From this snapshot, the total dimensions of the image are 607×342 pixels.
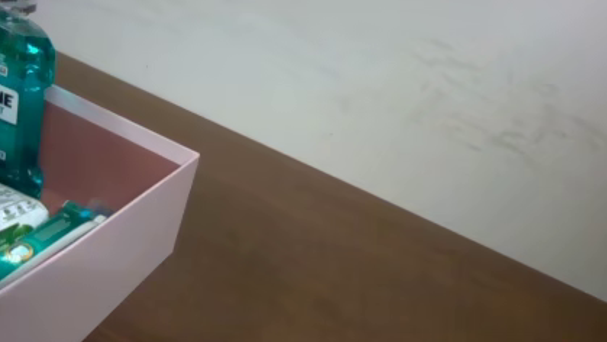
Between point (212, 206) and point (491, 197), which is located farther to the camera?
point (491, 197)

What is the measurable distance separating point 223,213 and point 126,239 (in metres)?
0.186

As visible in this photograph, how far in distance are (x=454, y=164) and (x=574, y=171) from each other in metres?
0.140

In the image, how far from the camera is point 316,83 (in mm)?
604

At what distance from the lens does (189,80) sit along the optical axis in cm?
64.3

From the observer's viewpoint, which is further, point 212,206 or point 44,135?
point 212,206

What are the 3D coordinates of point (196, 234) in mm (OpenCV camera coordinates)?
(-95, 56, 414)

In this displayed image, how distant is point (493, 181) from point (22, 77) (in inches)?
20.25

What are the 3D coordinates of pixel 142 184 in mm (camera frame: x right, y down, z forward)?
(-124, 11, 361)

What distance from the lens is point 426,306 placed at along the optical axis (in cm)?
44.6

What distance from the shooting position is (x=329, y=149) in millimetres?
630

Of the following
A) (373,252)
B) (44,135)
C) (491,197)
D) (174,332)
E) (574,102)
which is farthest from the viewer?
(491,197)

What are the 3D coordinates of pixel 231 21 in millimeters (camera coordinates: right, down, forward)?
(-91, -187, 603)

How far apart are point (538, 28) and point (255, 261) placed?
39.8 cm

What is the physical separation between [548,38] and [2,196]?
54.3 cm

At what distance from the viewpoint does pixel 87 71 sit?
641 millimetres

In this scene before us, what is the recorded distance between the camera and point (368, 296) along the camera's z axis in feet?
1.399

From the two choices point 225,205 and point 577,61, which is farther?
point 577,61

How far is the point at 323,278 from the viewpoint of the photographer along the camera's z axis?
424 millimetres

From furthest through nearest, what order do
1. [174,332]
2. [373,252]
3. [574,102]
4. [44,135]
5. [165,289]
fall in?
[574,102] > [373,252] > [44,135] > [165,289] > [174,332]

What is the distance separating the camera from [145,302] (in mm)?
321

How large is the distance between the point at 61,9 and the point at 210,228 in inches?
16.86

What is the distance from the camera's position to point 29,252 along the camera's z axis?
0.292 m
